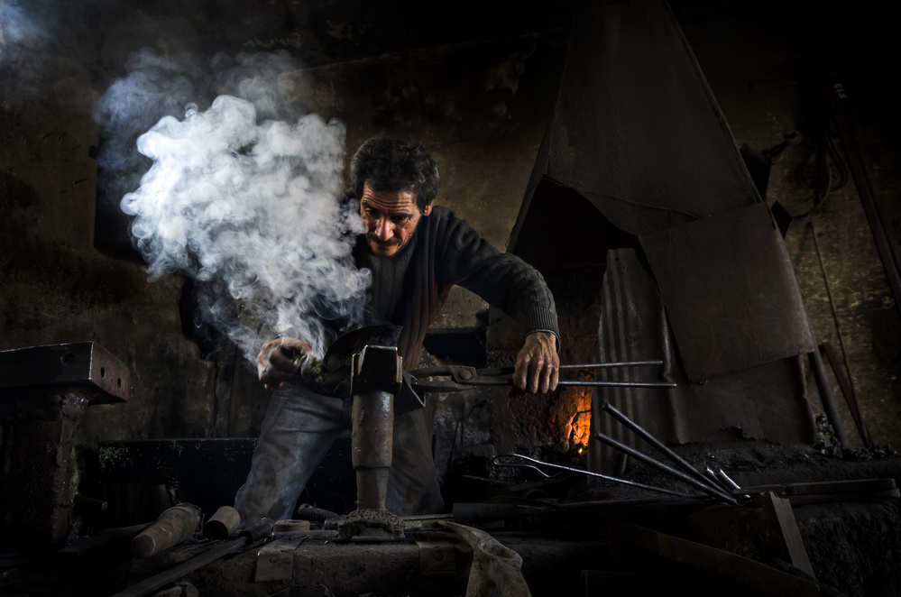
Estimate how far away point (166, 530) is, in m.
1.013
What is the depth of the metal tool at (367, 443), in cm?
117.5
